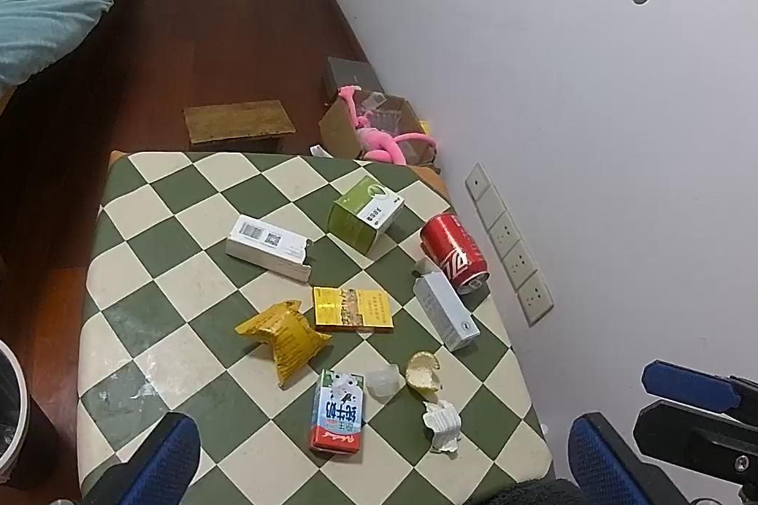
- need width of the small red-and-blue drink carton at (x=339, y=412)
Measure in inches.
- 2.2 in.
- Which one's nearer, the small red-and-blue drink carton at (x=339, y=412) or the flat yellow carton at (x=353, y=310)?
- The small red-and-blue drink carton.
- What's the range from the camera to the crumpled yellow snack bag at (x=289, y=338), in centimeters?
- 48.4 cm.
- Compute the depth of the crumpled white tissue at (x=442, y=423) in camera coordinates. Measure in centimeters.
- 50.1 cm.
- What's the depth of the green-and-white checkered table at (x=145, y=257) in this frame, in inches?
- 20.7 in.
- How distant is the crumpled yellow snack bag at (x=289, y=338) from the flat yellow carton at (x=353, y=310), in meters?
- 0.116 m.
